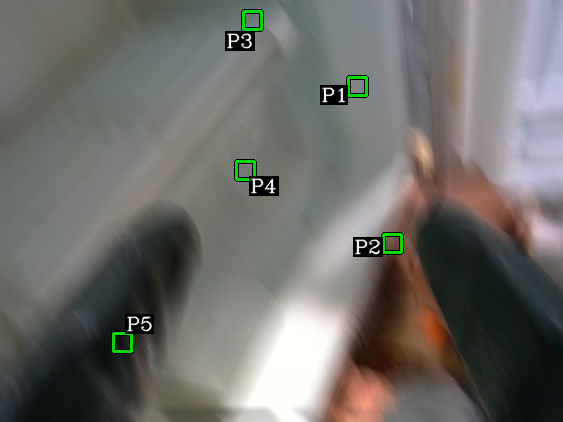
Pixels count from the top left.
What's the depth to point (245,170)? around 32.7 centimetres
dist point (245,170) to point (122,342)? around 27.2 centimetres
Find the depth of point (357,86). around 40.1 centimetres
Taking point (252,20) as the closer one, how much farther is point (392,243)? around 15.5 centimetres
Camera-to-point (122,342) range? around 6.2 centimetres
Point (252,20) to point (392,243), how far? around 31.7 centimetres
